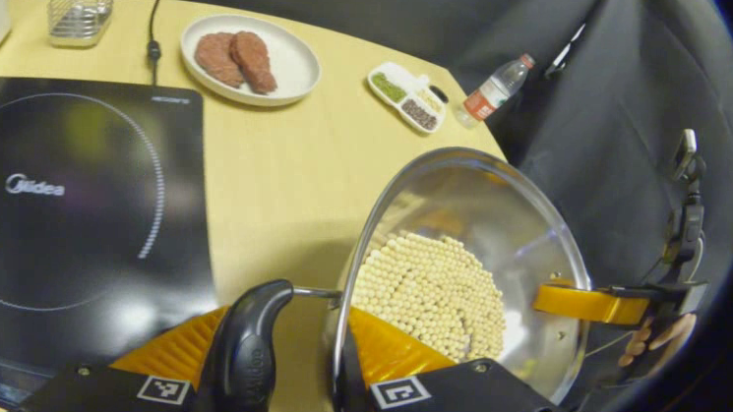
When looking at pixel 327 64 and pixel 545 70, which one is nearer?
pixel 327 64

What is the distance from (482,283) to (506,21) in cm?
56.9

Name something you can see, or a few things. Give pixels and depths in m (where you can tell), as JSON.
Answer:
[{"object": "wire basket", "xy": [82, 4]}, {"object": "power cord", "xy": [152, 43]}, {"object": "steel pot", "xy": [473, 201], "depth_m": 0.261}, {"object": "black induction cooktop", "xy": [50, 210]}, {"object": "wooden table", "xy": [267, 171], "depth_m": 0.294}]

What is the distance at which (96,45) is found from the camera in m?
0.217

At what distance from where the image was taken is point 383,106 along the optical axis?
45.3 centimetres

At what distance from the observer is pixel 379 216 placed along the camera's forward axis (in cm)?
15.6

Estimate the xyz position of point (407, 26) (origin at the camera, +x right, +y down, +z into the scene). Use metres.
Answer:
(0.091, -0.340, 0.458)

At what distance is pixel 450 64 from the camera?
59.7 centimetres

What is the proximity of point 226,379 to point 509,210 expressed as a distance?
26.4cm

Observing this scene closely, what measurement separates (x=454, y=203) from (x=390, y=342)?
0.535 ft

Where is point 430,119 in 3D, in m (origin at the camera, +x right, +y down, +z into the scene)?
(0.109, -0.153, 0.486)

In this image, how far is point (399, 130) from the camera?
451 millimetres

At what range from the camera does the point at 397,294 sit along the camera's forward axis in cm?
22.1

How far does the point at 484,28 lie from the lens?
19.86 inches

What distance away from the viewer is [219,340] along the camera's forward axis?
0.316 ft

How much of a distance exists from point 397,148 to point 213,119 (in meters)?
0.250

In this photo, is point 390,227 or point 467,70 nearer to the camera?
point 390,227

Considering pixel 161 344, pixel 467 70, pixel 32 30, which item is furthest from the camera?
pixel 467 70
